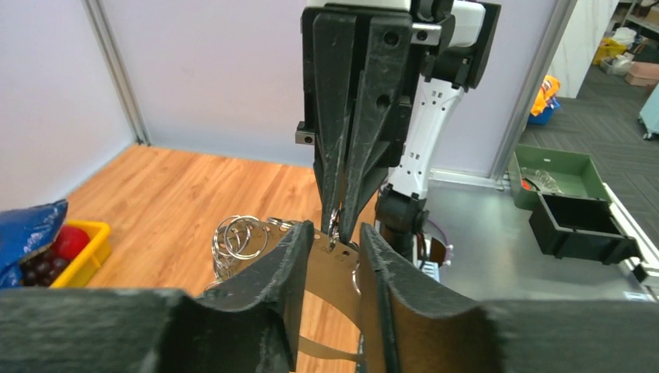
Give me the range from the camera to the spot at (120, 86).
901 millimeters
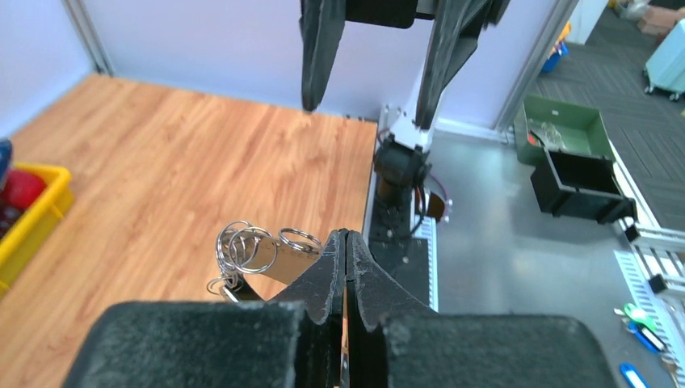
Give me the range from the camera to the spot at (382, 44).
761 millimeters
